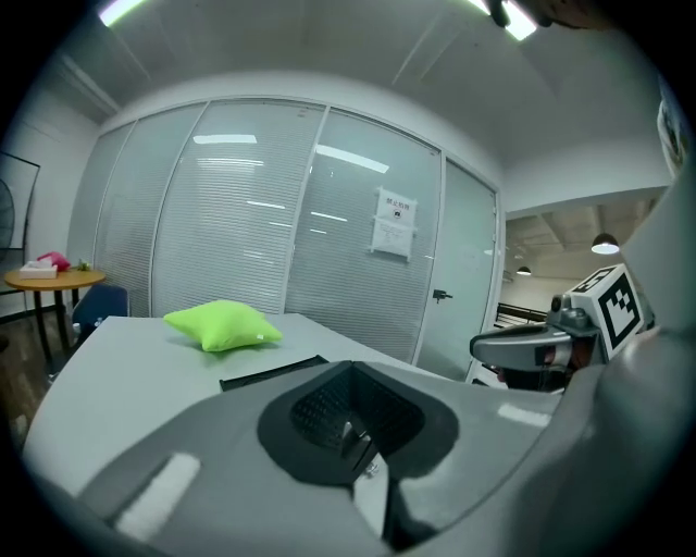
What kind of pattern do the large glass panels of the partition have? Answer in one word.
Stripes

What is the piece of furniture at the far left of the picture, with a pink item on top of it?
A round wooden table

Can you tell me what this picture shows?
A fisheye view of an office-like room shows a bright green cushion on a pale table, with a glass partition behind it and robotic gripper parts in the foreground.

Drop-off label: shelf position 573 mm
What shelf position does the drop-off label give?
The drop-off label gives a shelf position of 573 mm.

Could you tell me how far apart the green cushion at (223, 323) and point (235, 147) really are?
122 cm

